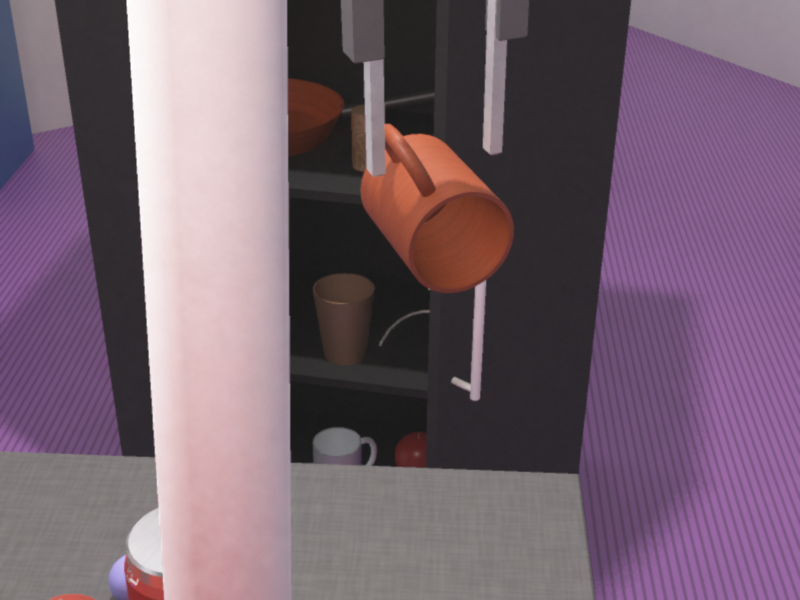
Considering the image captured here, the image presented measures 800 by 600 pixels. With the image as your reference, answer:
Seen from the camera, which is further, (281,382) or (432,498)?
(432,498)

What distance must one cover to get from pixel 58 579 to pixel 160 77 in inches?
27.70

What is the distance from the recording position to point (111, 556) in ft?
3.015

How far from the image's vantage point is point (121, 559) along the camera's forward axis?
863mm

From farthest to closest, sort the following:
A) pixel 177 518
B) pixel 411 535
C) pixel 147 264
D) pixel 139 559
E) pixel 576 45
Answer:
pixel 576 45
pixel 411 535
pixel 139 559
pixel 177 518
pixel 147 264

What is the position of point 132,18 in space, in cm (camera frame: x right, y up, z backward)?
(-6.8, 7.1, -28.6)

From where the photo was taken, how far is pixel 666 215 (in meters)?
2.857

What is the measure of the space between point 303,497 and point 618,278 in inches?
67.29

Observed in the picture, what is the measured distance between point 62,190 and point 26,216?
162mm

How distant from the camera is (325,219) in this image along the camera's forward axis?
1890 mm

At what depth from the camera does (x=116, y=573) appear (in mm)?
854

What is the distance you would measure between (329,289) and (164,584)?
1.346 meters

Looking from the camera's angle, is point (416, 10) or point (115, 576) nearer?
point (115, 576)

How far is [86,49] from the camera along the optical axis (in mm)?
1441

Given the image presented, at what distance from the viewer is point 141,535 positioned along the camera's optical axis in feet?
2.498

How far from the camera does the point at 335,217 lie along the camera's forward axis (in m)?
1.885

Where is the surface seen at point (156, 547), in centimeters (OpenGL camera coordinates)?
(-16.2, -16.4, -75.2)
